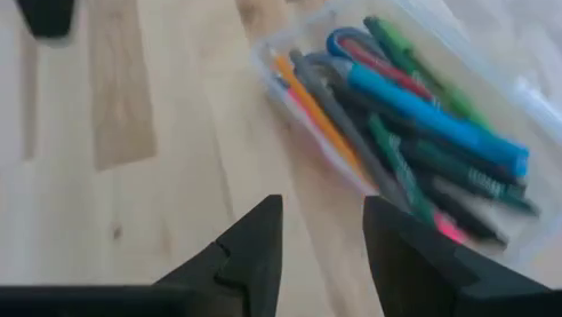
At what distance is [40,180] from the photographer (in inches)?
10.59

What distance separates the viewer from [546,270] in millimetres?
220

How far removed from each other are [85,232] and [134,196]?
0.038 meters

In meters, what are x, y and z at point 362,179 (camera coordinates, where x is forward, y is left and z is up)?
(0.247, -0.054, -0.014)

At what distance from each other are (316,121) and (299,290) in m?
0.108

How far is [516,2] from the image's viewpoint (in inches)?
12.30

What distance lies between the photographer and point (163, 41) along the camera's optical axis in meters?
0.319

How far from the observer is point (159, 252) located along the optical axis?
24.1 cm

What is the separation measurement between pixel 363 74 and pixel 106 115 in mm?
197

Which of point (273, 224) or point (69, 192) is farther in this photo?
point (69, 192)

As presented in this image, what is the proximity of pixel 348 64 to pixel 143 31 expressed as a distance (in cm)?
18.6

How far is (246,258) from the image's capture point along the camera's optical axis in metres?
0.069

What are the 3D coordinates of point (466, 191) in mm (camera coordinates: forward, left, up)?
(236, -119, -21)

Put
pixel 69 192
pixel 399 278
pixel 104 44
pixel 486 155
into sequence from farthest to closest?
pixel 104 44
pixel 69 192
pixel 486 155
pixel 399 278

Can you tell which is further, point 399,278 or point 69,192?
point 69,192

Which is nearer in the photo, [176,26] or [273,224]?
[273,224]

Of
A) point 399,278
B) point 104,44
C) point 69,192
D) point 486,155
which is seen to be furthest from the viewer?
point 104,44

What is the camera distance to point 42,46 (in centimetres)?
32.6

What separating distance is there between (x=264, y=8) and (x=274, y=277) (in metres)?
0.290

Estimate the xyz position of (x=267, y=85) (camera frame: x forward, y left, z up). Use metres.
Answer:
(0.292, 0.010, 0.058)

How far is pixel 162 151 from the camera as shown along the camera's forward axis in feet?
0.894

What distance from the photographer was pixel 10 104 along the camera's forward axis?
0.984 feet

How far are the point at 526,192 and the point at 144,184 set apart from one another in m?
0.256
